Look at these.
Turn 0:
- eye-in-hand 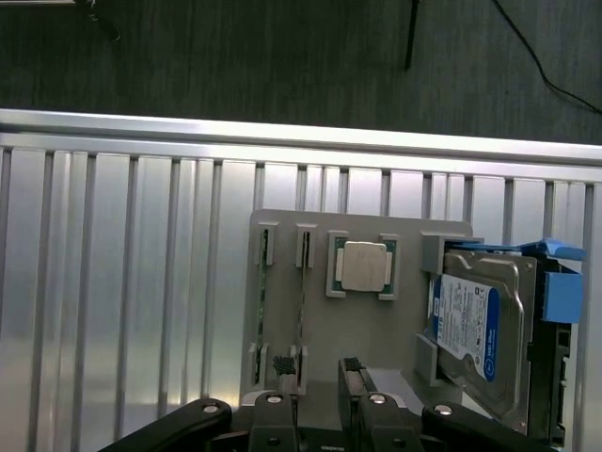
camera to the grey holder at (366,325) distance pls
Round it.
34 centimeters
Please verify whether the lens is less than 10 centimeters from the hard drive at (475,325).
no
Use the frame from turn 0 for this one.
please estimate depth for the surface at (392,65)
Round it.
121 centimeters
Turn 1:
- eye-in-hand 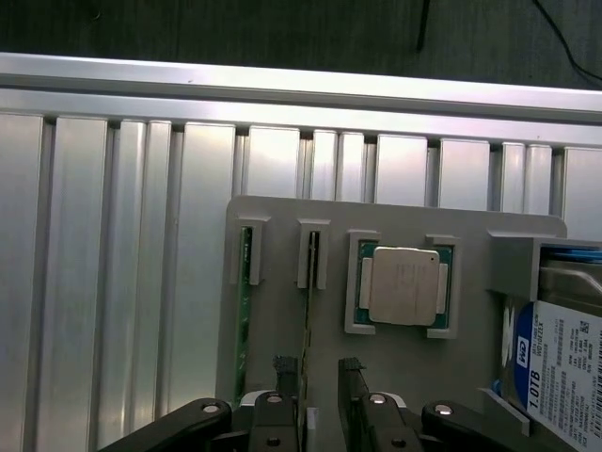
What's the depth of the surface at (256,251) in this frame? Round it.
20 centimeters
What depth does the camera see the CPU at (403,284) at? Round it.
21 centimeters
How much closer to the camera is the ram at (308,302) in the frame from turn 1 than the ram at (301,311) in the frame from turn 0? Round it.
14 centimeters
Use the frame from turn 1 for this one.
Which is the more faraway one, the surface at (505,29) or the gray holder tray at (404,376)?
the surface at (505,29)
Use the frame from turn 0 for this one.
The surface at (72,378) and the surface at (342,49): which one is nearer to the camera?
the surface at (72,378)
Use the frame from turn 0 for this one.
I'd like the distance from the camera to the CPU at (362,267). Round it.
33 centimeters
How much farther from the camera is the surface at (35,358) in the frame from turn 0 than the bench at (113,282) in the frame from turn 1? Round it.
12 centimeters
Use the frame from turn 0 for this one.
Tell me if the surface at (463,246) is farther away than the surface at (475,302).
yes
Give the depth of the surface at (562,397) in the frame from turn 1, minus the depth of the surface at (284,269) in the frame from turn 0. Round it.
-17 centimeters
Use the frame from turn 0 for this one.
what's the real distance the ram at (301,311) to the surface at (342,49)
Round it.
110 centimeters
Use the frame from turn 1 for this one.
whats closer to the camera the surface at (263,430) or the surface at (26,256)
the surface at (263,430)
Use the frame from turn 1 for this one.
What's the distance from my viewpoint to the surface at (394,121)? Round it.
23 centimeters
